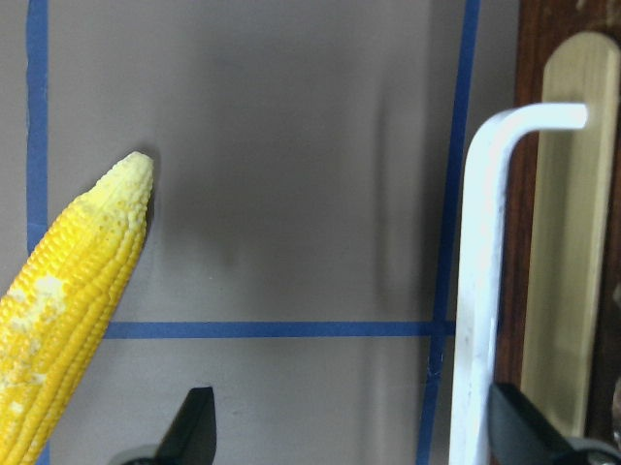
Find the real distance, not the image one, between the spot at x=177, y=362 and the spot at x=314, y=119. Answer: Around 6.6 in.
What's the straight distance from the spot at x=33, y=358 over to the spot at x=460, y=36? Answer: About 11.6 in, straight-line.
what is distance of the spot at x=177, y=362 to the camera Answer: 10.6 in, roughly.
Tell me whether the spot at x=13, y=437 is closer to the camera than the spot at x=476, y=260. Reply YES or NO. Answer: NO
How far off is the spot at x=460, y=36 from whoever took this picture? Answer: It's 11.0 in away.
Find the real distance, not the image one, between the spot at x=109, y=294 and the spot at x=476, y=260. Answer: They're about 6.8 in apart.
